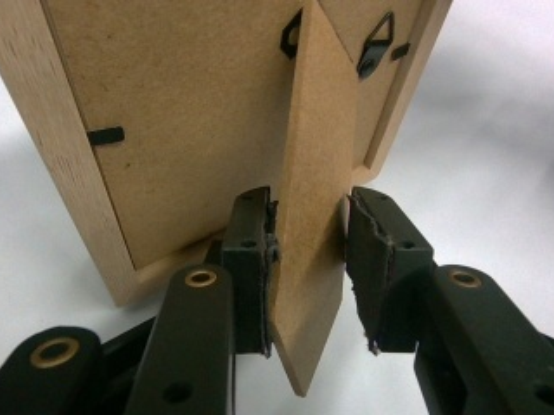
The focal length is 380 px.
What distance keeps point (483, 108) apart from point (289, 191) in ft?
0.659

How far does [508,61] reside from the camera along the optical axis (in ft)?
0.848

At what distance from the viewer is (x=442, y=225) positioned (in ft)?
0.559

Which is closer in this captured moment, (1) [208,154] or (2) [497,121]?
(1) [208,154]

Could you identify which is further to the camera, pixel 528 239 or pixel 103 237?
pixel 528 239

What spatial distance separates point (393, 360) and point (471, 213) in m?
0.085

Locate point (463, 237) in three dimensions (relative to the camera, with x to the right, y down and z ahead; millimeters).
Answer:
(84, 14, 169)

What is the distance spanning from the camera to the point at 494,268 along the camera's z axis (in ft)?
0.537

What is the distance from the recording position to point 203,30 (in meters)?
0.088

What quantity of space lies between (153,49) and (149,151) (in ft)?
0.088

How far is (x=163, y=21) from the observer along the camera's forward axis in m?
0.081

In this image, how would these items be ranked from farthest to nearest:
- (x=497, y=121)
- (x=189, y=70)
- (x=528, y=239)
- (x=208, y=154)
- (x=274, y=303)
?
(x=497, y=121) → (x=528, y=239) → (x=208, y=154) → (x=189, y=70) → (x=274, y=303)

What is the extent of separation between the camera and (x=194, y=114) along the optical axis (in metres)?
0.102

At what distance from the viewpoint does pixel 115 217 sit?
9.4 cm

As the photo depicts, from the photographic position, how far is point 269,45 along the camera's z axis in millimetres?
103

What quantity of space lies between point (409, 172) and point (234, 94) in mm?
111

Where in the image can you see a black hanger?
(376,44)

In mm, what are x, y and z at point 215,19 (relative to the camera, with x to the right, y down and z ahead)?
(-15, -44, 88)
